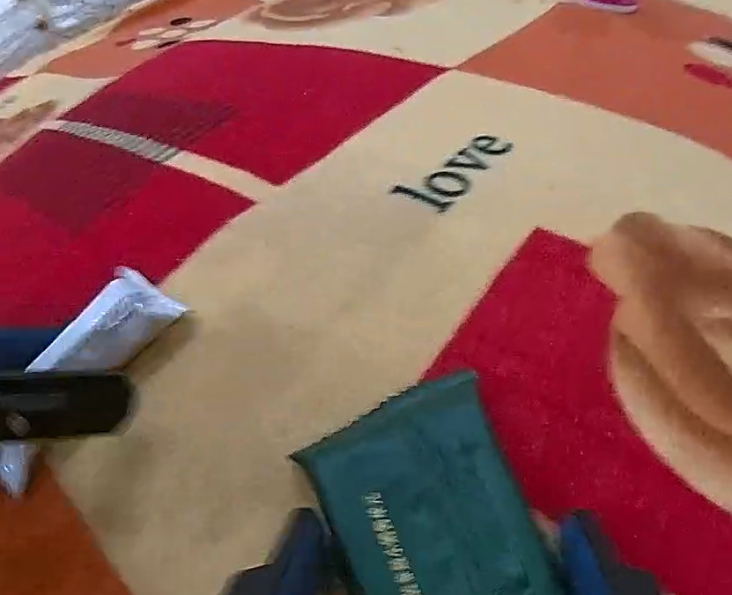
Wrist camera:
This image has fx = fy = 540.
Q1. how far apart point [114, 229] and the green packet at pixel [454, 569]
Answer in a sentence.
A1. The vector from point [114, 229] to the green packet at pixel [454, 569] has a length of 6.2 inches.

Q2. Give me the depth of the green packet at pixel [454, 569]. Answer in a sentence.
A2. The green packet at pixel [454, 569] sits 3.3 inches from the camera.

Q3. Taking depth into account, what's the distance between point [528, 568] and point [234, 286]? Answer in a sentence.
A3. The segment joining point [528, 568] and point [234, 286] has a length of 4.1 inches.

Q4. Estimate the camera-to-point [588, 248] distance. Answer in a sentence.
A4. The camera is separated from point [588, 248] by 5.3 inches.

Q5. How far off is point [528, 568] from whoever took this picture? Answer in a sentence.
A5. The distance from the camera to point [528, 568] is 3.2 inches.

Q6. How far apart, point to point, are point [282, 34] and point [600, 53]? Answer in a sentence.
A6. Taking depth into account, point [282, 34] and point [600, 53] are 6.6 inches apart.

